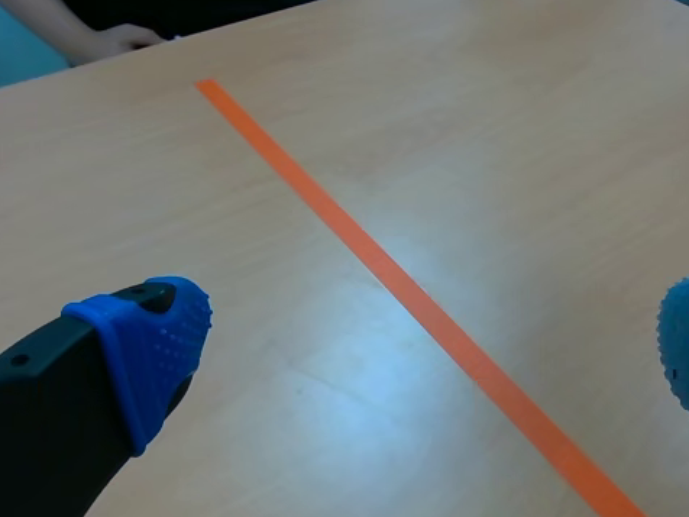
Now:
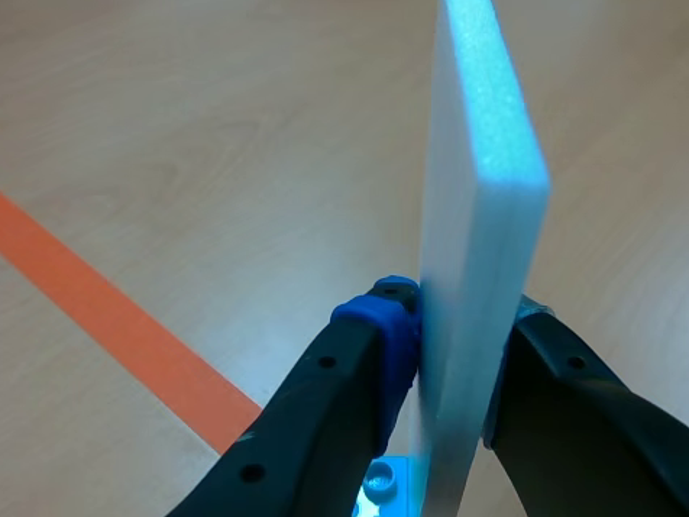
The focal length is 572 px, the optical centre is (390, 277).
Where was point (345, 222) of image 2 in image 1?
[464, 200]
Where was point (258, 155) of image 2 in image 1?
[422, 154]
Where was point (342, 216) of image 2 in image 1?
[463, 196]
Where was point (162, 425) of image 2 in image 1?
[364, 276]
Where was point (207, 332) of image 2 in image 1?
[387, 241]
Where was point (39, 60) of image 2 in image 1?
[303, 75]
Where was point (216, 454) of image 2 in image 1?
[386, 292]
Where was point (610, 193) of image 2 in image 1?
[625, 210]
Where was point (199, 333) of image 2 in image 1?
[383, 241]
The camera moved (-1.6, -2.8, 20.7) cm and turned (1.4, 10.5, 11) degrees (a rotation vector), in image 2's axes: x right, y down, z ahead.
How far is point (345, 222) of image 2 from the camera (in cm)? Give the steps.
Match in image 1: (464, 200)
Lens distortion: small
Without the rotation = (464, 200) rotated by (-1.4, -10.5, -11) degrees = (345, 212)
Shift in y = 212 - 222 = -10 px
Pixels from centre = 212 - 277 = -65 px
Depth = (focal length × move down - pixels from centre × move ahead) / shift = (572 × (-2.8) - (-65) × 20.7) / (-10) = (-1601.6 - (-1345.5)) / (-10) = -256.1 / (-10) = 25.6 cm
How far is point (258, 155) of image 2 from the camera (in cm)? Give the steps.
Match in image 1: (422, 154)
Lens distortion: small
Without the rotation = (422, 154) rotated by (-1.4, -10.5, -11) degrees = (295, 174)
Shift in x = 295 - 258 = 37 px
Pixels from centre = 295 - 390 = -95 px
Depth = (focal length × move right - pixels from centre × move ahead) / shift = (572 × (-1.6) - (-95) × 20.7) / 37 = (-915.2 - (-1966.5)) / 37 = 1051.3 / 37 = 28.4 cm
